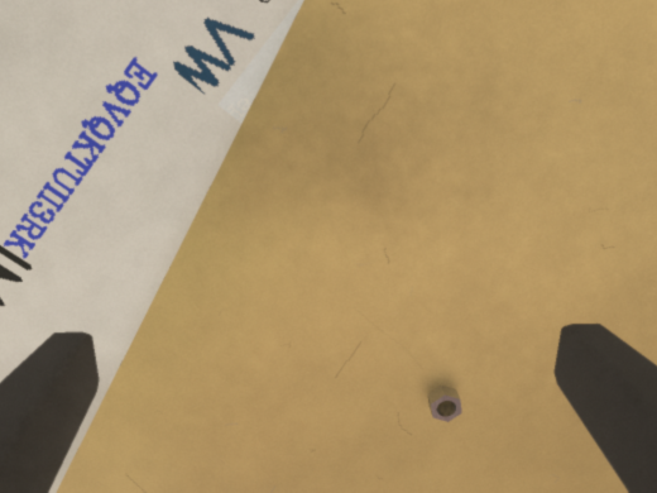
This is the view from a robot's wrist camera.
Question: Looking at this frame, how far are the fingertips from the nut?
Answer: 0.096 m

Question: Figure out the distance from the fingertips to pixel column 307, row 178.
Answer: 0.062 m

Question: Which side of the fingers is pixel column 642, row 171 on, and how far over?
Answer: right 0.094 m

